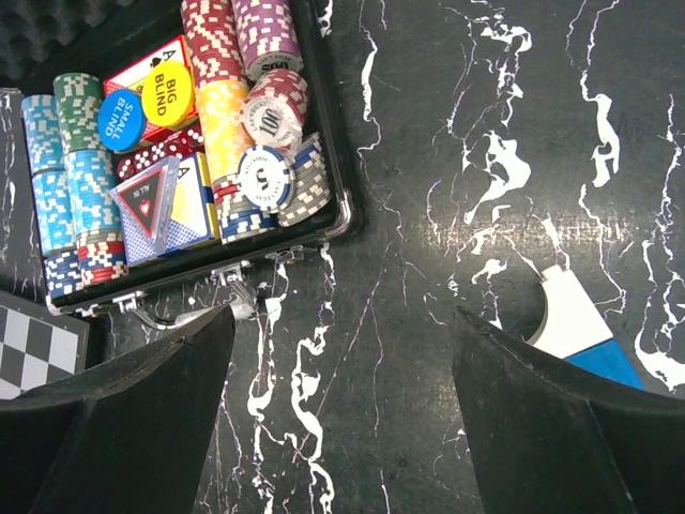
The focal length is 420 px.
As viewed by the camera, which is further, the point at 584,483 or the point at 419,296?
the point at 419,296

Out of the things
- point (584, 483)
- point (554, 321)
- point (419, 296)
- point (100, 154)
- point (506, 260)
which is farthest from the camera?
point (100, 154)

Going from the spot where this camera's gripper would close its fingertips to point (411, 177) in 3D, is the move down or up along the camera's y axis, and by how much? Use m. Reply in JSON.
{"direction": "up", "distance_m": 0.075}

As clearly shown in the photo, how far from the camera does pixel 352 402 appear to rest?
11.47 inches

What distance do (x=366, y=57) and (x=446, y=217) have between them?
0.127 m

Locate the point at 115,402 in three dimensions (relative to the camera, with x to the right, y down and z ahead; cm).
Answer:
(-4.0, 2.5, 7.3)

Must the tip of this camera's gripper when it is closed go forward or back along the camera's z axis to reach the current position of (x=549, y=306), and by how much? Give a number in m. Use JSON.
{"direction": "forward", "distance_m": 0.066}

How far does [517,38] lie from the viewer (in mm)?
253

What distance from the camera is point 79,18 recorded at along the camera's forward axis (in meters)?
0.329

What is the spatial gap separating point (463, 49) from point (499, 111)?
0.048m

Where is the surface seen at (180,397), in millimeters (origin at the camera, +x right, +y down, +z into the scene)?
(-39, 33, 101)

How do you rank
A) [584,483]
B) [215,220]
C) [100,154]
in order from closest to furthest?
[584,483], [215,220], [100,154]

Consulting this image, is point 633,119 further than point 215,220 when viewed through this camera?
No

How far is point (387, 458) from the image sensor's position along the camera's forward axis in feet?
0.921

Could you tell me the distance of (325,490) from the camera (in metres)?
0.298

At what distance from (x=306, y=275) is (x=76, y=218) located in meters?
0.196

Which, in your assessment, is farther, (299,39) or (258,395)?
(258,395)

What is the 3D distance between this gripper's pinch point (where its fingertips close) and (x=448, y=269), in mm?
137

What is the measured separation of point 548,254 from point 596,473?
0.203 metres

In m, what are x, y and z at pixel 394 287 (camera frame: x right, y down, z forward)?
(0.034, 0.018, 0.281)

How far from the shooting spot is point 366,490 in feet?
0.939

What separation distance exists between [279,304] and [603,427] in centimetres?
26.9

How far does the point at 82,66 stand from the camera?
13.58 inches

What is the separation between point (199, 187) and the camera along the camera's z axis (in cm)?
30.3

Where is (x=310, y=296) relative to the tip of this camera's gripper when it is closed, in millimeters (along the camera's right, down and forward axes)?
(-22, 5, 156)

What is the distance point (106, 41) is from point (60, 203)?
139 mm

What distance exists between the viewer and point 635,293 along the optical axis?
0.745ft
